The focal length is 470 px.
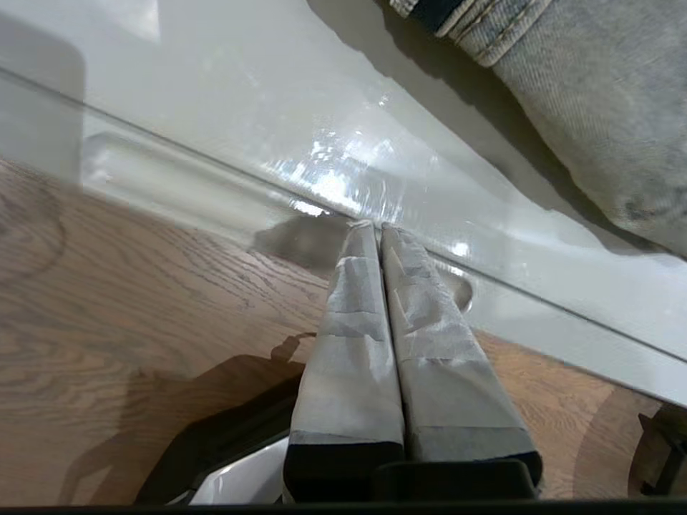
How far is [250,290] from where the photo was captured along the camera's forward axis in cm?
77.0

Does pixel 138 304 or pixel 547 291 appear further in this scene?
pixel 138 304

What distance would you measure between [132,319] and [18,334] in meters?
0.153

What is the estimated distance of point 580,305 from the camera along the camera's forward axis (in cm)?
18.8

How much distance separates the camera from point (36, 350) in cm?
67.4

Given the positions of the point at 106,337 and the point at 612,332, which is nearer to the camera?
the point at 612,332

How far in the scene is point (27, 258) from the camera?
651 millimetres

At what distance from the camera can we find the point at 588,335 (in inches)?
7.54

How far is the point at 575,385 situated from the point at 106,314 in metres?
0.984

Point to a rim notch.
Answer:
(456, 287)

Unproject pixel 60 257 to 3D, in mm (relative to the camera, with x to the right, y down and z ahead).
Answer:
(-407, 1, 664)

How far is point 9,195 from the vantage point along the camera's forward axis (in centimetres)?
63.2

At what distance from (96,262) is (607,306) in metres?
0.680

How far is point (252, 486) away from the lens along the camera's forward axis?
1.796ft

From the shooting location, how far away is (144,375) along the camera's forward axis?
73.4 centimetres

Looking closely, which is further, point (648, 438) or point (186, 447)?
point (648, 438)

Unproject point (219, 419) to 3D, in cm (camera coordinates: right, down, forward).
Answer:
(-21.0, 27.4, 78.2)

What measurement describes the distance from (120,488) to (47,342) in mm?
271
